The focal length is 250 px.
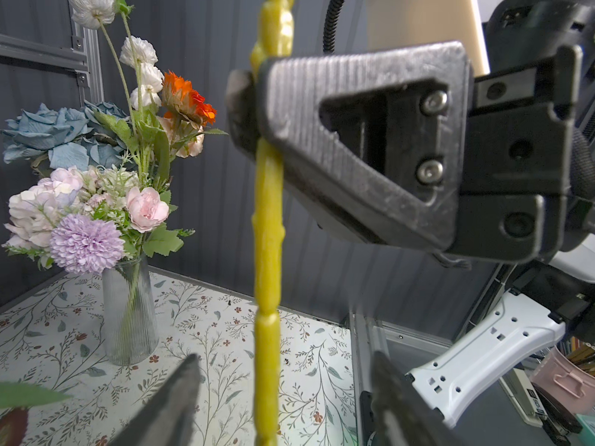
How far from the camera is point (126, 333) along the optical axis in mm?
416

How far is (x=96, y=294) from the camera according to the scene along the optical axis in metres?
0.548

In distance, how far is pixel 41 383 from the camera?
0.378 meters

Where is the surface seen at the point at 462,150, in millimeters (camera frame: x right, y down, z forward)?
(56, -23, 89)

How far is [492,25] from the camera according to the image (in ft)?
0.500

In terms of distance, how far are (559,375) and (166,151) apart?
84.7 centimetres

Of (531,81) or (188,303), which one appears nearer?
(531,81)

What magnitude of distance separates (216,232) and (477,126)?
25.01 inches

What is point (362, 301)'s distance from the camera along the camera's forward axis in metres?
0.680

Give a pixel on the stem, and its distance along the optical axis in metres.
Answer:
(266, 231), 0.059 metres

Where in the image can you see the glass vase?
[129,312]

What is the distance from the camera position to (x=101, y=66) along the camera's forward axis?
0.551m

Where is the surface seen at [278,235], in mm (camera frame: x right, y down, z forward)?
(-5, 3, 60)

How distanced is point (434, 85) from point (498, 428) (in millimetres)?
672

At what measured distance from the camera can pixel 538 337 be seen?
0.335m

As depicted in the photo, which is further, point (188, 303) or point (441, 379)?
point (188, 303)

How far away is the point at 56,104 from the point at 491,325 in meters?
0.884

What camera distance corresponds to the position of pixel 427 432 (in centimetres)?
6.2
